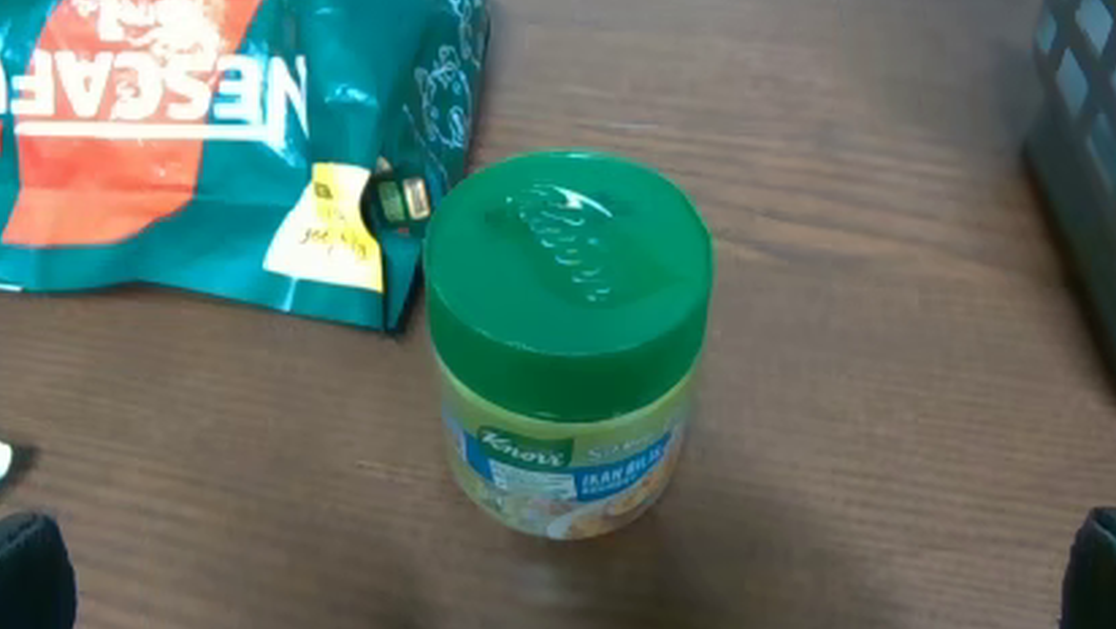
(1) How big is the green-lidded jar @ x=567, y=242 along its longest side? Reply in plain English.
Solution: Roughly 99 millimeters at its longest.
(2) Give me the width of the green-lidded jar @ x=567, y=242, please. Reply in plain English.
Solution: Just about 59 millimeters.
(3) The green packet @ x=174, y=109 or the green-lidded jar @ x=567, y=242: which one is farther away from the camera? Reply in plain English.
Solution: Probably the green packet.
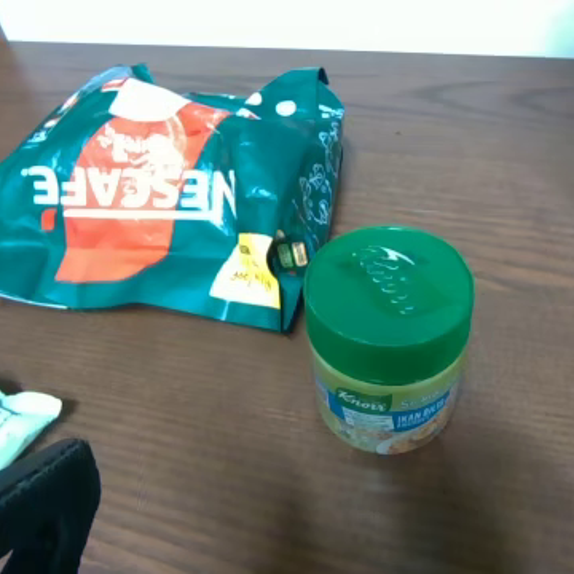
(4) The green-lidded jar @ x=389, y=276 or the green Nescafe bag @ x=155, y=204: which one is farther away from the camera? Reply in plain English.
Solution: Probably the green Nescafe bag.
